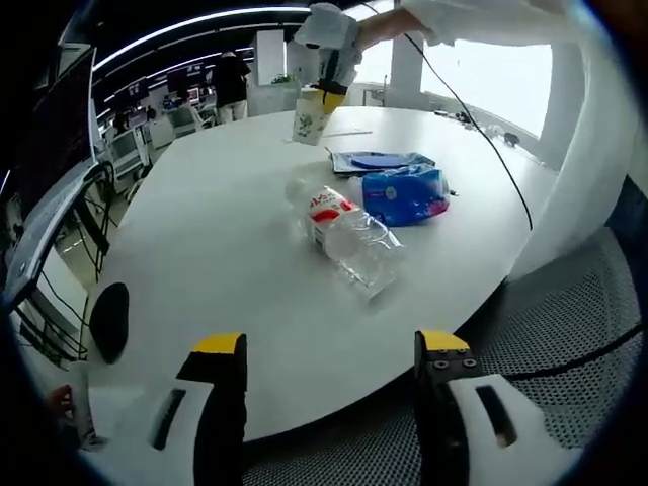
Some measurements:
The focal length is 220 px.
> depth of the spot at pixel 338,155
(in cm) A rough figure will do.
43
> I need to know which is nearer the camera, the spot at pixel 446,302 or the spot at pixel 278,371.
spot at pixel 278,371
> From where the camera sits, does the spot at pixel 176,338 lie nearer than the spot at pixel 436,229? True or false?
true
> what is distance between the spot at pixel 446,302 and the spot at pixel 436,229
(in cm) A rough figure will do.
12
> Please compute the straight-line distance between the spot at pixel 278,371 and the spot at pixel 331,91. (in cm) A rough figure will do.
38
